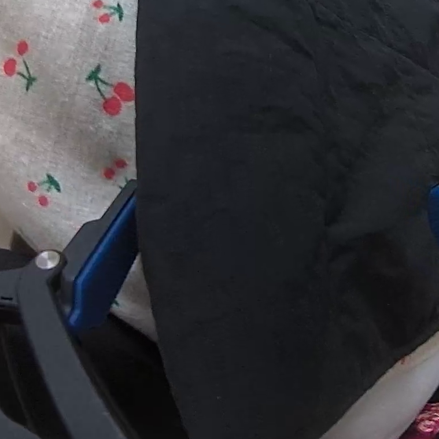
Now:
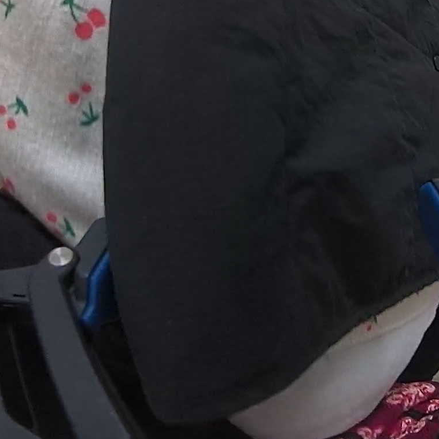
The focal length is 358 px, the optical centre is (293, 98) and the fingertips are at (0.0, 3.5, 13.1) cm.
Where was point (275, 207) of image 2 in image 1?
[317, 285]
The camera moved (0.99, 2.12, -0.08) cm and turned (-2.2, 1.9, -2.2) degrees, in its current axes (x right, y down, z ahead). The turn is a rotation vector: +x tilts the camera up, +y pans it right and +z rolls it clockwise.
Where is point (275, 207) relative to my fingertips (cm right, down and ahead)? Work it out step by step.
Match in image 1: (317, 285)
Lens distortion: too large to triangulate
Estimated depth ~ 12.8 cm
Right of the camera = (x - centre x) * depth / focal length = (275 - 293) * 12.8 / 358 = -0.6 cm
Down from the camera = (y - centre y) * depth / focal length = (207 - 98) * 12.8 / 358 = 3.9 cm
From the fingertips = (right, down, depth) - fingertips = (-0.6, 3.9, 12.8) - (0.0, 3.5, 13.1) = (-0.6, 0.4, -0.3) cm
Is that point where the fingertips would close? yes
